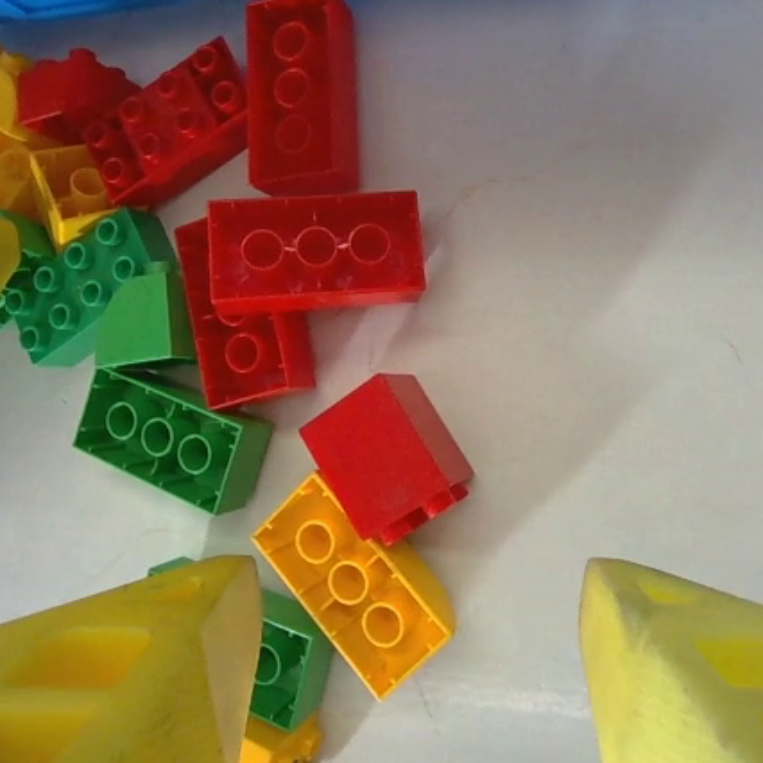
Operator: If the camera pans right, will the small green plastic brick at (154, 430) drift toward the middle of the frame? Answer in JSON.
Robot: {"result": "no"}
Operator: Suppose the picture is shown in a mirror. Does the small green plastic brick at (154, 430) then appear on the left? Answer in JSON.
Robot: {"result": "no"}
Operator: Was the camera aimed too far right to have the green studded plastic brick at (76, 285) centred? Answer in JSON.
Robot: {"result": "yes"}
